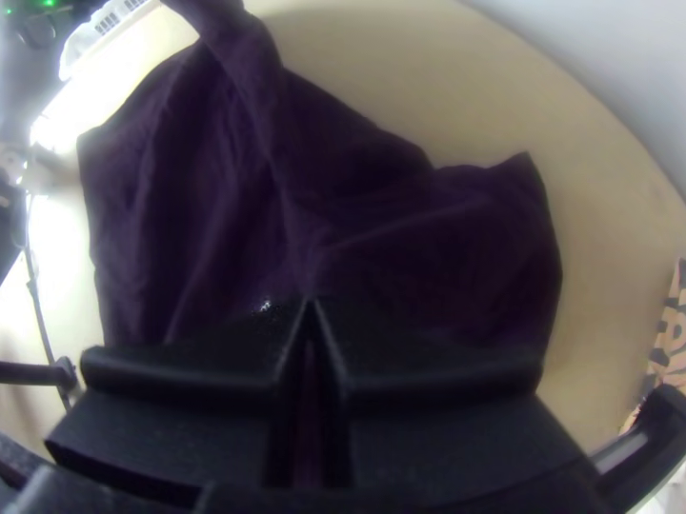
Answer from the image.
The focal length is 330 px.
How do the spot at pixel column 177, row 18 and the spot at pixel column 488, row 108 compare, which is closer to the camera? Reply in plain English. -> Between the spot at pixel column 177, row 18 and the spot at pixel column 488, row 108, the one closer to the camera is the spot at pixel column 488, row 108.
Which is further off, the spot at pixel column 453, row 23 or the spot at pixel column 110, row 67? Reply in plain English. -> Depth comparison of the spot at pixel column 453, row 23 and the spot at pixel column 110, row 67: the farther is the spot at pixel column 110, row 67.
Depth of the spot at pixel column 179, row 311 from the viewer? Reply in plain English. -> In camera coordinates, the spot at pixel column 179, row 311 has a depth of 27.0 centimeters.
How much distance separates the camera from the spot at pixel column 496, row 60? Reply in plain English. -> The camera is separated from the spot at pixel column 496, row 60 by 30.7 centimeters.
The spot at pixel column 459, row 149 — depth? Reply in plain English. -> In this image, the depth of the spot at pixel column 459, row 149 is roughly 28.9 centimeters.
